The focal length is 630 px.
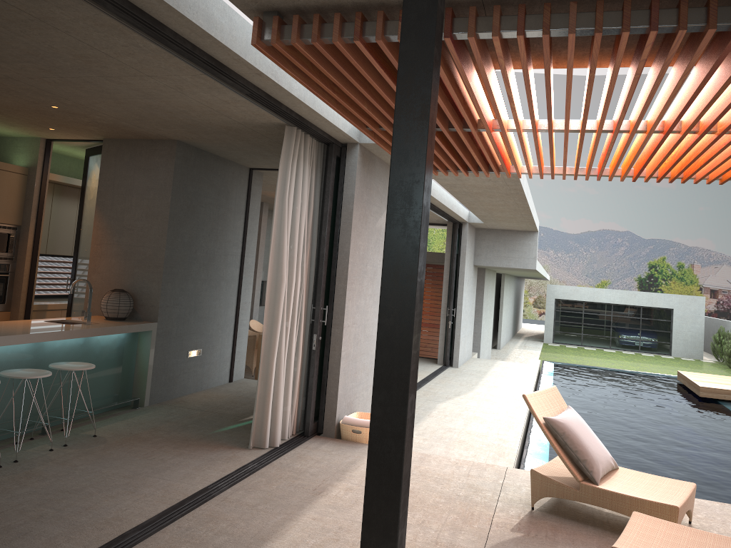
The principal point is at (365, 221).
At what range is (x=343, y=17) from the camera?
3167mm

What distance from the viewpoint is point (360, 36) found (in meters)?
3.10

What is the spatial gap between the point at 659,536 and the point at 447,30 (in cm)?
311

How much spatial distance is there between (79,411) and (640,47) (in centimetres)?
577

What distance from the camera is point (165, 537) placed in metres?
3.74

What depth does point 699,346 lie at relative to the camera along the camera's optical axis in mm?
27955

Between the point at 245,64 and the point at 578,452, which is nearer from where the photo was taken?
the point at 245,64

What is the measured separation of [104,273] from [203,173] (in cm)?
162

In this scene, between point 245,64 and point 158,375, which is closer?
point 245,64

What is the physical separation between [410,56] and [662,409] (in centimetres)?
1091

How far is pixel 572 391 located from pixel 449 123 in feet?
29.4

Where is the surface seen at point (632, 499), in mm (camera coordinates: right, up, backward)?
(1819, -1893, -4292)

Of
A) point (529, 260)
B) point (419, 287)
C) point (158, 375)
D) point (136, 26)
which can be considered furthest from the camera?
point (529, 260)

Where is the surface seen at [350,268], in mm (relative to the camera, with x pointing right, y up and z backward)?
(-156, -484, -6418)

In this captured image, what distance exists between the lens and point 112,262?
23.6 feet

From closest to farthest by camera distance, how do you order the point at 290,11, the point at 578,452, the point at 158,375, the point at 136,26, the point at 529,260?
the point at 290,11 → the point at 136,26 → the point at 578,452 → the point at 158,375 → the point at 529,260

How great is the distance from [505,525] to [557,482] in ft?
1.78

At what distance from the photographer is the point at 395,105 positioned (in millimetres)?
2156

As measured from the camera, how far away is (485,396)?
10.9 metres

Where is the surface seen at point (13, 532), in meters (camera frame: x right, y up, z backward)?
(-2.00, -1.78, -3.60)

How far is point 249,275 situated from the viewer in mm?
8951

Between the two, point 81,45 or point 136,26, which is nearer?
point 136,26

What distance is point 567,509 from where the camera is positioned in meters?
4.75
